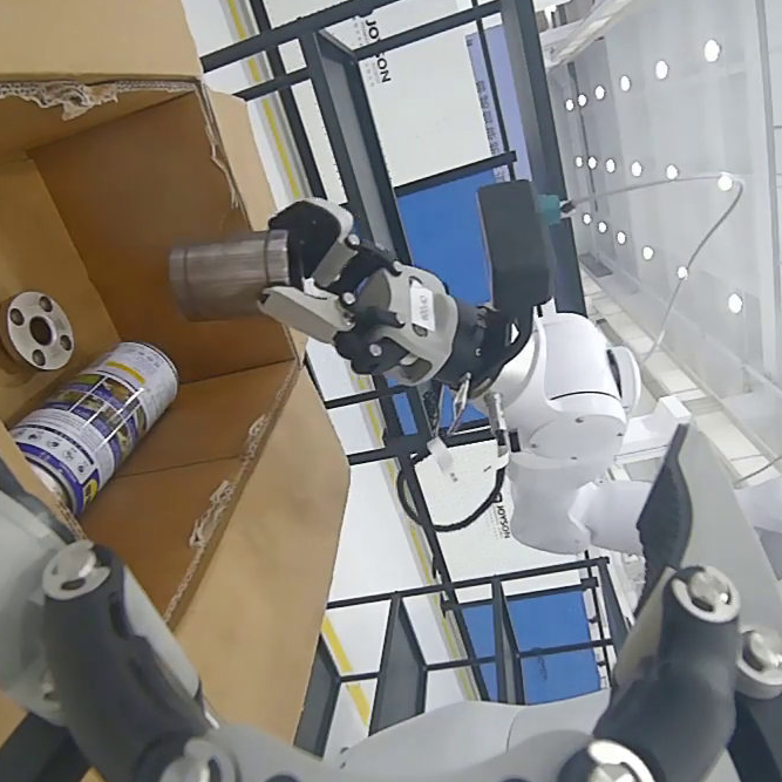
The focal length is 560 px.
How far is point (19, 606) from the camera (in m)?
0.077
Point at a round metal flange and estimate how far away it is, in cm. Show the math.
Location: (36, 332)
Opposite edges: (11, 298), (62, 367)
Apparent span = sqrt((62 - 11)**2 + (367 - 298)**2) = 86 px
True span ~ 5.5 cm
Distance = focal length * true span / apparent span = 560 * 5.5 / 86 = 35.8 cm
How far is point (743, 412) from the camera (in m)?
5.226
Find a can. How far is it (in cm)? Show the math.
Location: (88, 426)
Opposite edges: (68, 379), (131, 448)
Apparent span = sqrt((131 - 68)**2 + (448 - 379)**2) = 93 px
True span ~ 6.4 cm
Distance = focal length * true span / apparent span = 560 * 6.4 / 93 = 38.5 cm
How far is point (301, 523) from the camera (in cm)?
40.7
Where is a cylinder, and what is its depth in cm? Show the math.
Location: (218, 280)
Opposite edges: (171, 287), (290, 268)
Apparent span = sqrt((290 - 171)**2 + (287 - 268)**2) = 121 px
True span ~ 7.3 cm
Distance = focal length * true span / apparent span = 560 * 7.3 / 121 = 33.8 cm
